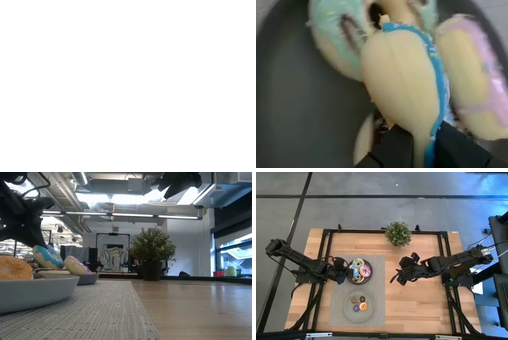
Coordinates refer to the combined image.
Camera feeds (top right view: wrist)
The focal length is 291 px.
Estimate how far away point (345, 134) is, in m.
0.177
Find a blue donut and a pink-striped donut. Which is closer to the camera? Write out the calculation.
Blue donut: pixel (407, 81), depth ≈ 9.4 cm
Pink-striped donut: pixel (479, 85), depth ≈ 15.4 cm
Depths: 9.4 < 15.4
Closer: blue donut
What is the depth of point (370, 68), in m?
0.101
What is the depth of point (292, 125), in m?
0.164
